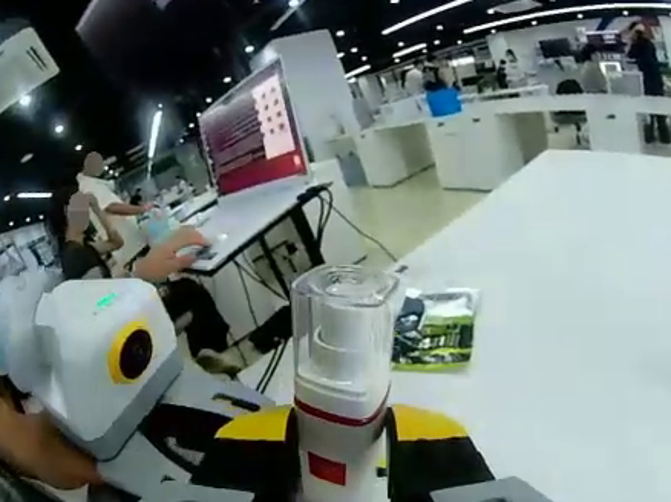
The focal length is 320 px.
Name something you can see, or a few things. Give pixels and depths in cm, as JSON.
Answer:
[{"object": "green packet", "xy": [438, 329], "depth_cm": 38.6}]

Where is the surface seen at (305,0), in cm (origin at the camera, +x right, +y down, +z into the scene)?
(-40.4, -329.3, 330.1)

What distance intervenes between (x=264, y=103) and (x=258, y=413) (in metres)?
0.574

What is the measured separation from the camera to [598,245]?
39.7 cm

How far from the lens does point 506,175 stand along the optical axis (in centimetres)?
245.9

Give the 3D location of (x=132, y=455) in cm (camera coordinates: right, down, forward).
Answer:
(-9.3, 9.1, 10.4)

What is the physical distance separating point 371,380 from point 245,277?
1.864 meters

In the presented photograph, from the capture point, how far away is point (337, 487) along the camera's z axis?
0.329 feet

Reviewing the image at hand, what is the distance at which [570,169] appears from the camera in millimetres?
712

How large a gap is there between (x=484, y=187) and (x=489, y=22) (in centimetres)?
428.8

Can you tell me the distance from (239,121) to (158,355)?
1.941 ft

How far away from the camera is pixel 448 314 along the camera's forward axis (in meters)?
0.406

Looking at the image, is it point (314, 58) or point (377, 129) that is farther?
point (314, 58)

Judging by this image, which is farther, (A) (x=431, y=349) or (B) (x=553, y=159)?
(B) (x=553, y=159)

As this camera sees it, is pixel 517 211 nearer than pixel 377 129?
Yes

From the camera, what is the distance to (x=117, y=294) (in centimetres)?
11.1

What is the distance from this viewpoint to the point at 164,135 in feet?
14.085

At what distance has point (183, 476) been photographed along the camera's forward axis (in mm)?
105
